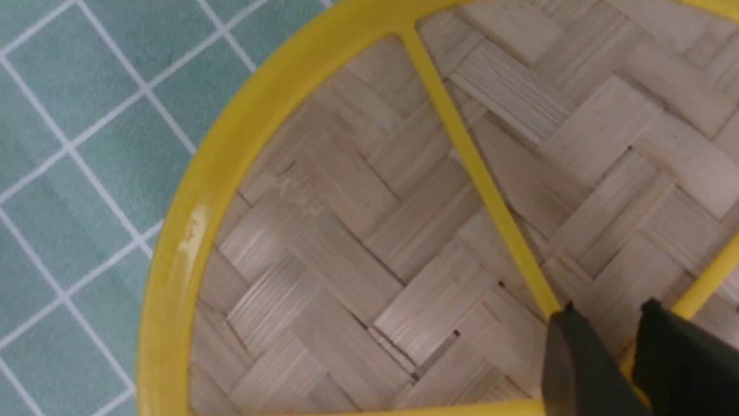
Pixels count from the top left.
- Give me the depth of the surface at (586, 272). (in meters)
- Roughly 0.173 meters
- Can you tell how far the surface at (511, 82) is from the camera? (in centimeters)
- Roughly 18.2 centimeters
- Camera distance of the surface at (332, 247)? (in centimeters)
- Roughly 17.8 centimeters
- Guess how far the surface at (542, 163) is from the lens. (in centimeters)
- Roughly 17.8 centimeters
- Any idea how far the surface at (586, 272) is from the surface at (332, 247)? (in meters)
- Roughly 0.077 meters
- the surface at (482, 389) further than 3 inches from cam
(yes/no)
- Yes
